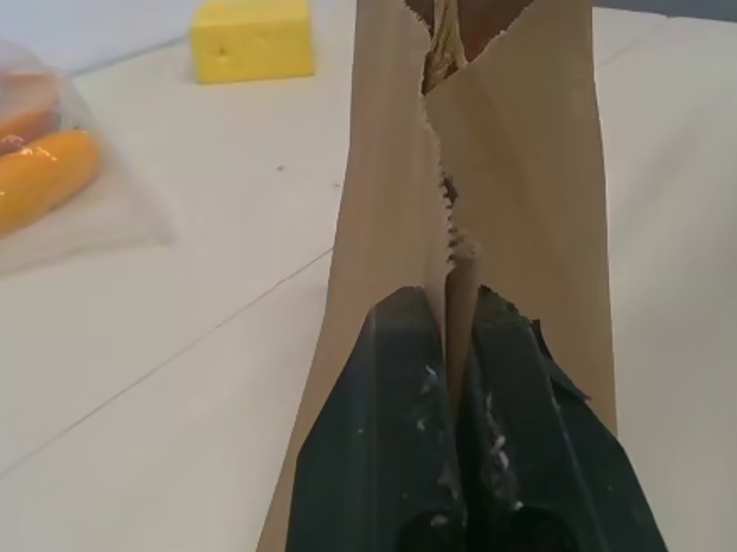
Would the yellow sponge block seen at x=253, y=36 be more than 1 meter from the camera in this shot? No
Find the distance between point x=234, y=335 and the camera. ~0.313 meters
Can you tell me whether point x=145, y=394 or point x=41, y=271 is closer to the camera? Point x=145, y=394
Tell me which of point x=150, y=238 and point x=576, y=421 sits nearer to the lens. Point x=576, y=421
please estimate depth for point x=47, y=127 ~0.436 meters
Would point x=471, y=313 be more than 0.04 meters from the camera in this shot? Yes
Distance of the yellow sponge block seen at x=253, y=36 relative to point x=471, y=313? ~0.567 meters
